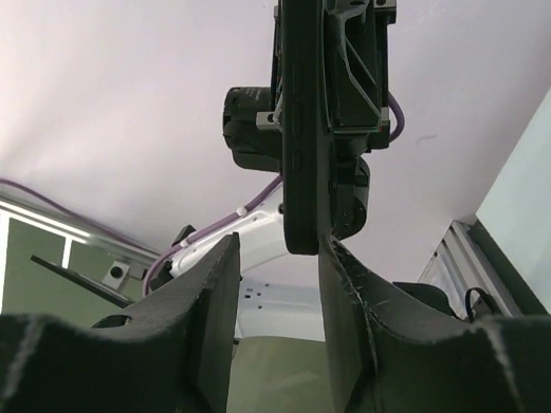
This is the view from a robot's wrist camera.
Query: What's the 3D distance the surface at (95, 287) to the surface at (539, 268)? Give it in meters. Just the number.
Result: 0.697
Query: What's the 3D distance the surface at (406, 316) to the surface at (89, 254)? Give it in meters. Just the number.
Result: 0.902
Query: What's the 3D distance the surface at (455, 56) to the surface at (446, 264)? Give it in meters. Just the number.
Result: 0.347
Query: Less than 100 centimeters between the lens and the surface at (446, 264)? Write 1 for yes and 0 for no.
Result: 1
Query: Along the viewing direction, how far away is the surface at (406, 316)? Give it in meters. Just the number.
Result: 0.076
